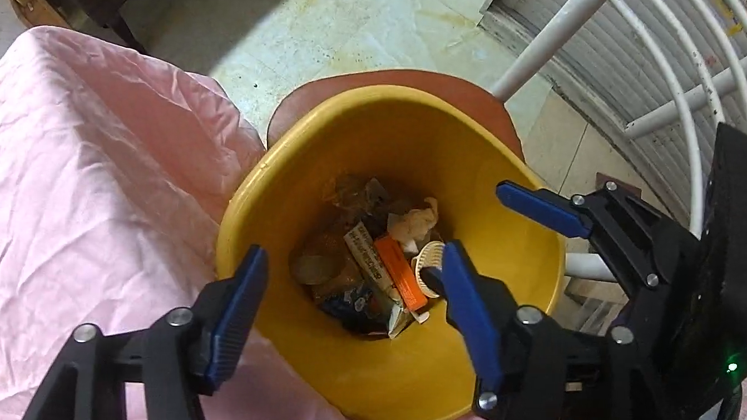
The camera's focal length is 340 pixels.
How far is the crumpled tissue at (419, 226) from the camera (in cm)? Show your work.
True size ≈ 5.7 cm
Opposite edges: (392, 238), (438, 218)
Size in pixels = √((438 - 392)² + (238 - 218)²) = 50 px
Distance = focal length · true size / size in pixels = 340 · 5.7 / 50 = 38.8 cm
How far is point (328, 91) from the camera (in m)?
0.470
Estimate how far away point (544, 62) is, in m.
0.380
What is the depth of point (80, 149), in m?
0.103
